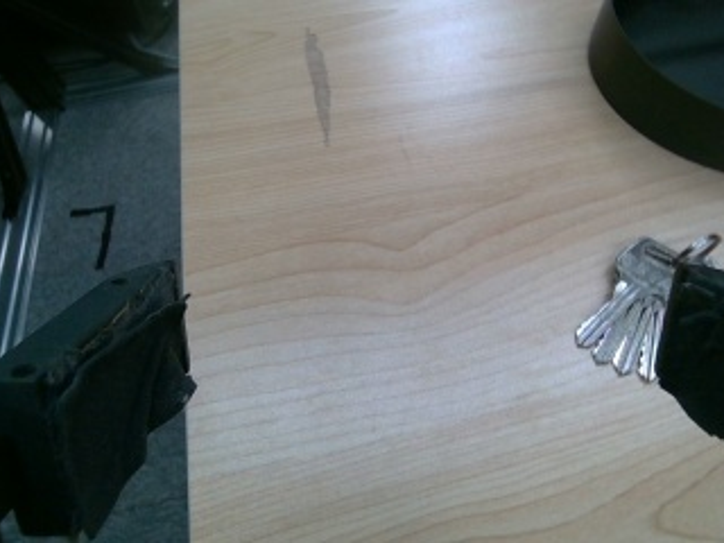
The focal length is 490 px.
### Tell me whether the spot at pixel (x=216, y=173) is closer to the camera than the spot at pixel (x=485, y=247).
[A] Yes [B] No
[B]

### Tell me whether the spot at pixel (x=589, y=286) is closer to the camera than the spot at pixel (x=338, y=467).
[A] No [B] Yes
[A]

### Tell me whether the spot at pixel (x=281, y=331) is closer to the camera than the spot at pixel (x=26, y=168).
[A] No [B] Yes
[B]

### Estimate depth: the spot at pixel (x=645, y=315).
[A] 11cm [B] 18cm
[B]

